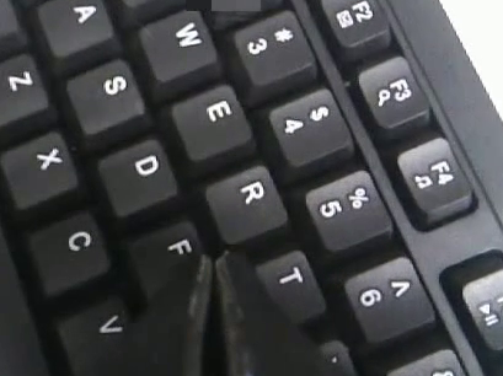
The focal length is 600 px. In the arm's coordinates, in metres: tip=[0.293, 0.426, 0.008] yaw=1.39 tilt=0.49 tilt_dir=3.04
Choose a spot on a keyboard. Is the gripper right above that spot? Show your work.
Keyboard: pixel (85, 90)
Where the gripper would land: (213, 328)
Error right in the image ≈ -0.028 m
Error up in the image ≈ 0.050 m
Image right, in the arm's axes = (cos(yaw), sin(yaw)) = (cos(1.39), sin(1.39)) = (0.180, 0.984)
Image up, in the arm's axes = (-sin(yaw), cos(yaw)) = (-0.984, 0.180)
Move = error right × image right + error up × image up = -0.028 × (0.180, 0.984) + 0.050 × (-0.984, 0.180) = (-0.054, -0.019) m
New position = tip + move = (0.293, 0.426) + (-0.054, -0.019) = (0.239, 0.407) m
Distance to move = √((-0.054)² + (-0.019)²) = 0.057 m
Lined up (within 0.02 m)? 0.057 ≥ 0.02, so no
